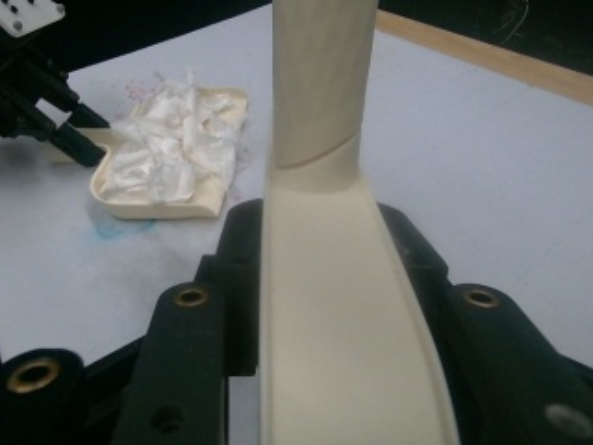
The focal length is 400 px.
Prompt: which one closer to camera, the surface at (x=195, y=332) or the surface at (x=530, y=41)?
Response: surface at (x=195, y=332)

Prompt: Give an estimate of the distance between the surface at (x=530, y=41) and the surface at (x=427, y=91). [cm] Leave out the unit.
Response: 167.2

Prompt: Determine whether the surface at (x=427, y=91) or the surface at (x=351, y=230) is closer to the camera.
Response: surface at (x=351, y=230)

